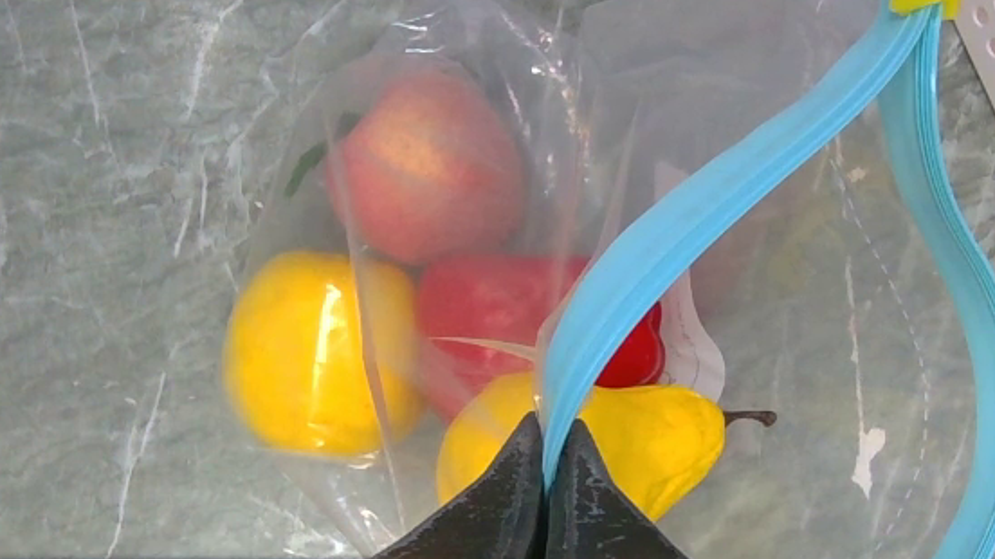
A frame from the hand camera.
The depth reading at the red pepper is 278 mm.
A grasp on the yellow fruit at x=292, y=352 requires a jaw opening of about 64 mm.
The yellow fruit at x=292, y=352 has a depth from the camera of 258 mm.
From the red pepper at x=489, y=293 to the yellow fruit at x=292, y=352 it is 69 mm.
